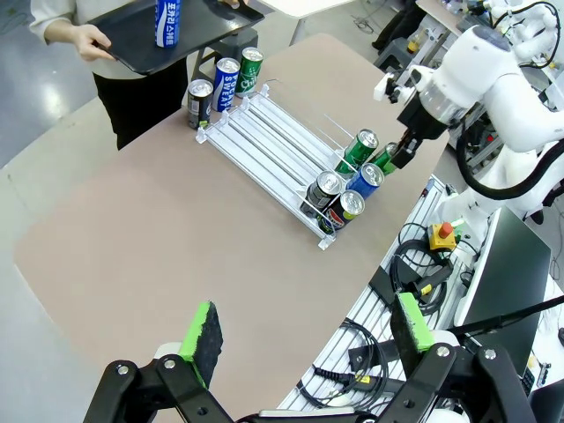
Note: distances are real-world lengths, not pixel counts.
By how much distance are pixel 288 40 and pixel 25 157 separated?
7.030 feet

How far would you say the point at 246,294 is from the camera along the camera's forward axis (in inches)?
23.23

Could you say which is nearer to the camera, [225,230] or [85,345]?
[85,345]

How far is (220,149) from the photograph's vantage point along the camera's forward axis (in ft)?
2.287

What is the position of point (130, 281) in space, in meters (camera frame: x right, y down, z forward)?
(-0.279, 0.124, 0.539)

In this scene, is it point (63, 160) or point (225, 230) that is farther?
point (63, 160)

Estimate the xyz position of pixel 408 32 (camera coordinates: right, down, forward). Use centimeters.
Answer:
(106.5, -152.9, 222.3)

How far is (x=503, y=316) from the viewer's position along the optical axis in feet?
1.879

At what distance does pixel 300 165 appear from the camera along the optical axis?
73.9 cm

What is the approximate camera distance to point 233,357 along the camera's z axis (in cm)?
53.5

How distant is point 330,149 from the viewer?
0.785 meters

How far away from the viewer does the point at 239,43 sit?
157.0cm

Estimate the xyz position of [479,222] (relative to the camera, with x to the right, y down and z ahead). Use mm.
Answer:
(630, 24, 878)

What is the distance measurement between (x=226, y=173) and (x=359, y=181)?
11.15 inches

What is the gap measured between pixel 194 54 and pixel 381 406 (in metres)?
2.233

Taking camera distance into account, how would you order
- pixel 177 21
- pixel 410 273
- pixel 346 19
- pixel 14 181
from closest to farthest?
pixel 177 21 < pixel 410 273 < pixel 14 181 < pixel 346 19

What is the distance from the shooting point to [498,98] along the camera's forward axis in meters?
0.393

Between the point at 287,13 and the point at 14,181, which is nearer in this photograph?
the point at 287,13

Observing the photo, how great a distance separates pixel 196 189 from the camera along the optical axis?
0.648m

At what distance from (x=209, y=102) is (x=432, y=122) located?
452mm

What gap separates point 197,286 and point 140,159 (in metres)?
0.304

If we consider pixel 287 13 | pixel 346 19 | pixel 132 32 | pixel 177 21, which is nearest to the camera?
pixel 177 21

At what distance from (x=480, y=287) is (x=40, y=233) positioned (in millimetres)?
1181
